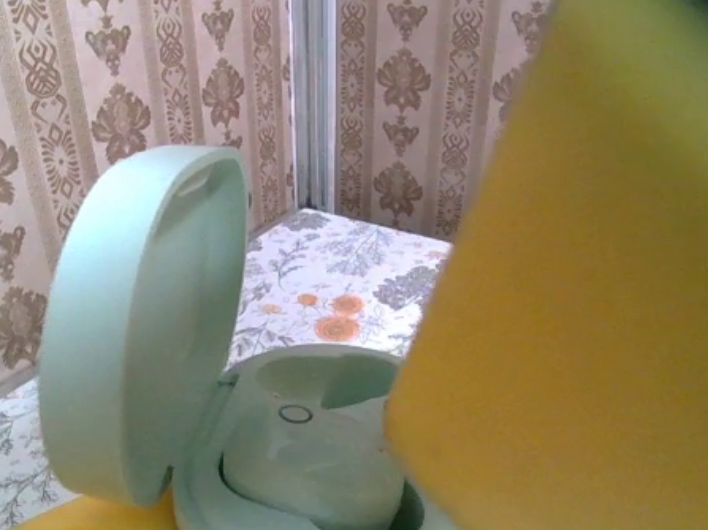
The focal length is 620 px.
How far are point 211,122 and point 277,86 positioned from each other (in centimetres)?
12.3

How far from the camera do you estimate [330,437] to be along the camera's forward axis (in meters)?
0.07

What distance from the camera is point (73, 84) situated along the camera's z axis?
0.49 meters

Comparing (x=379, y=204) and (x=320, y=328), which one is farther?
(x=379, y=204)

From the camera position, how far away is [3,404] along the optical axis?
0.45 metres

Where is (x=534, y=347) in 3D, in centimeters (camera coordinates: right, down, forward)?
(1.0, 0.5, 3.5)

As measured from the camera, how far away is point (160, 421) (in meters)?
0.07

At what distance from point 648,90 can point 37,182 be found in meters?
0.53

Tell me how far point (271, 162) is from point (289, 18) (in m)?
0.17

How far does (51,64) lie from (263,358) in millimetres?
464

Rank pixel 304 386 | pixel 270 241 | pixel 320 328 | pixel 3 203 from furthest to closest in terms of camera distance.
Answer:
pixel 270 241 > pixel 320 328 > pixel 3 203 > pixel 304 386

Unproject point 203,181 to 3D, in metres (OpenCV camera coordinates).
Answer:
(-0.022, -0.012, 0.090)

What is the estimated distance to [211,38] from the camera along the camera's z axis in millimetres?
618

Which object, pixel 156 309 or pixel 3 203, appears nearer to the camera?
pixel 156 309

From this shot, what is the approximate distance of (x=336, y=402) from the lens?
0.10m

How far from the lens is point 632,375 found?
3.2 centimetres

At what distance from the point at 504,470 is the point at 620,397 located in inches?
0.40

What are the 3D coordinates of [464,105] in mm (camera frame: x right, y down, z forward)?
(123, -179, 698)

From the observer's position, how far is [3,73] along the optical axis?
439 millimetres

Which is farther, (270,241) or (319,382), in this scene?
(270,241)

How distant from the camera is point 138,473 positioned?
0.209ft

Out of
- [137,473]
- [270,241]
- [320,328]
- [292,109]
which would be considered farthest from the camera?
[292,109]

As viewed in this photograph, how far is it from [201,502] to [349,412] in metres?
0.03
